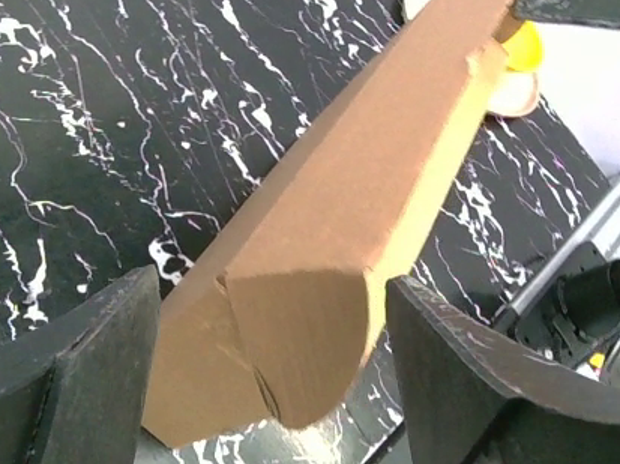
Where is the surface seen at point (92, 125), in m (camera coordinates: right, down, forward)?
(-0.151, -0.074, 0.396)

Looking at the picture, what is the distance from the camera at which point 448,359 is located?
0.316ft

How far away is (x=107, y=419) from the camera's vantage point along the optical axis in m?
0.102

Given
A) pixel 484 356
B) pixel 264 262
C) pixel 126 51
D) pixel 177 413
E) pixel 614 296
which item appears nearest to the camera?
pixel 484 356

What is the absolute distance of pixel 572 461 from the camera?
60mm

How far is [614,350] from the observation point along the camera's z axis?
0.603 m

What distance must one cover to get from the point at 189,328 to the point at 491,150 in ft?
1.618

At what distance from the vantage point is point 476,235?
1.864 ft

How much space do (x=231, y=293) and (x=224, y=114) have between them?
0.960ft

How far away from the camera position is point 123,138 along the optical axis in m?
0.406

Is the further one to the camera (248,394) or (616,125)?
(616,125)

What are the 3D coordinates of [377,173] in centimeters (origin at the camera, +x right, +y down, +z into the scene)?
(2.3, -2.0, 20.3)

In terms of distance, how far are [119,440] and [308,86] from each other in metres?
0.453

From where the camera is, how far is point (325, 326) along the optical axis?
17.8 cm

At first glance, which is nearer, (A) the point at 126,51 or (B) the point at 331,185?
(B) the point at 331,185

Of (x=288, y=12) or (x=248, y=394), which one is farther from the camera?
(x=288, y=12)

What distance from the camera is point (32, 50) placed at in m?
0.394

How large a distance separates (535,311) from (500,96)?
0.868 ft

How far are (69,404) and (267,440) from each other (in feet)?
1.025

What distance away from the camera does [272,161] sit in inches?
18.54

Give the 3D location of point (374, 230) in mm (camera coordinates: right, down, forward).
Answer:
(19, -1, 175)

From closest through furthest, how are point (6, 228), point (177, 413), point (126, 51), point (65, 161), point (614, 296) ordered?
point (177, 413) → point (6, 228) → point (65, 161) → point (126, 51) → point (614, 296)

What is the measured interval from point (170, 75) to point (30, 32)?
10.4 cm
